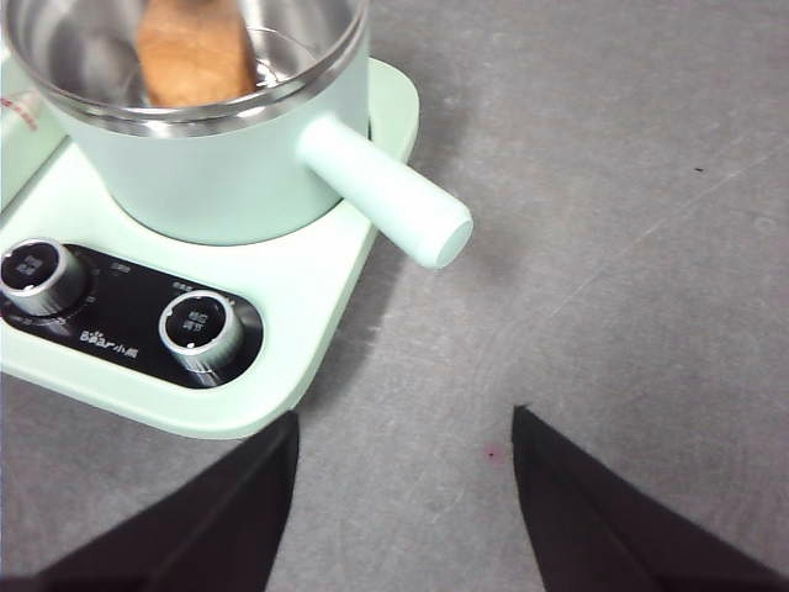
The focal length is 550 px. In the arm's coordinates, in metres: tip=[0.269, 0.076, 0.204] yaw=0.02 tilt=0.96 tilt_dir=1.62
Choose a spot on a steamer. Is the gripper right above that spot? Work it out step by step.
Steamer: pixel (222, 173)
Spot straight below the gripper: (415, 561)
Gap right in the picture: about -0.084 m
Gap up in the picture: about 0.138 m
Picture right, in the arm's axes = (cos(yaw), sin(yaw)) = (cos(0.02), sin(0.02)) = (1.000, 0.020)
Picture up, in the arm's axes = (-sin(yaw), cos(yaw)) = (-0.020, 1.000)
Move = gap right * picture right + gap up * picture up = -0.084 * (1.000, 0.020) + 0.138 * (-0.020, 1.000) = (-0.087, 0.136) m
New position = tip + move = (0.269, 0.076) + (-0.087, 0.136) = (0.182, 0.212) m
Length of the move = sqrt((-0.087)^2 + 0.136^2) = 0.161 m
Lined up (within 0.02 m)? 0.161 >= 0.02, so no
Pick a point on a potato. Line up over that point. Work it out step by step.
Potato: pixel (192, 56)
Spot straight below the gripper: (415, 561)
Gap right in the picture: about -0.095 m
Gap up in the picture: about 0.178 m
Picture right, in the arm's axes = (cos(yaw), sin(yaw)) = (cos(0.02), sin(0.02)) = (1.000, 0.020)
Picture up, in the arm's axes = (-sin(yaw), cos(yaw)) = (-0.020, 1.000)
Move = gap right * picture right + gap up * picture up = -0.095 * (1.000, 0.020) + 0.178 * (-0.020, 1.000) = (-0.099, 0.176) m
New position = tip + move = (0.269, 0.076) + (-0.099, 0.176) = (0.170, 0.252) m
Length of the move = sqrt((-0.099)^2 + 0.176^2) = 0.202 m
Lined up already (within 0.02 m)? 0.202 >= 0.02, so no
